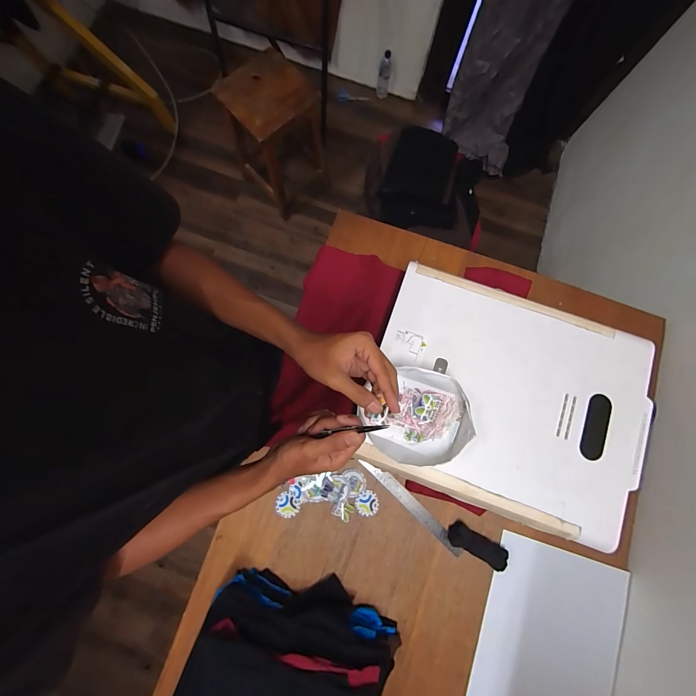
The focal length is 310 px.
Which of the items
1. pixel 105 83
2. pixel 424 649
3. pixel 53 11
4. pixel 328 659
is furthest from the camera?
pixel 105 83

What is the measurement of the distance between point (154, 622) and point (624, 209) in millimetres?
2994

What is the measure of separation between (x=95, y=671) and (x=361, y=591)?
153.6 cm

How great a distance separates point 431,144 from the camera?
1.040 meters

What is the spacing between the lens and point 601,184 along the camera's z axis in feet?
5.546

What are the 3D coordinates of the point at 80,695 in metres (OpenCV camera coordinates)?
(-1.134, 1.476, 1.302)

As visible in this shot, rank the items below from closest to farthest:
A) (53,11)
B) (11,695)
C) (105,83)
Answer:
1. (11,695)
2. (53,11)
3. (105,83)

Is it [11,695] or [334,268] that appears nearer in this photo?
[11,695]

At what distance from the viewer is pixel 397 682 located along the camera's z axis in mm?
648

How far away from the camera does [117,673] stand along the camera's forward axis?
4.299 feet

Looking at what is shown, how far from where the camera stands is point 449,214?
3.409 ft

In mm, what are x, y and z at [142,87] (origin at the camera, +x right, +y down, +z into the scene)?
(-982, -1246, 1464)

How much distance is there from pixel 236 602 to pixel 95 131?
198.9 cm

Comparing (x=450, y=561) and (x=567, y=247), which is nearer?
(x=450, y=561)

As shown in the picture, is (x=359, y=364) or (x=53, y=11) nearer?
(x=359, y=364)

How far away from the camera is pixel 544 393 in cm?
58.3

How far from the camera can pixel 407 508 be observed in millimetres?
695

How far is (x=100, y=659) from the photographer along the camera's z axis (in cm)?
131.8

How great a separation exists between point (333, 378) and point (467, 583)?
635mm

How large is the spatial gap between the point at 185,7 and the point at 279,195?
119.1cm

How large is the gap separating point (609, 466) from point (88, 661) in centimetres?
208.9

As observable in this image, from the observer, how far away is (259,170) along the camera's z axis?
1.558 meters

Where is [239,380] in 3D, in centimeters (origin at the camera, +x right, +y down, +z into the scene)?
(-15.6, 4.6, 44.0)
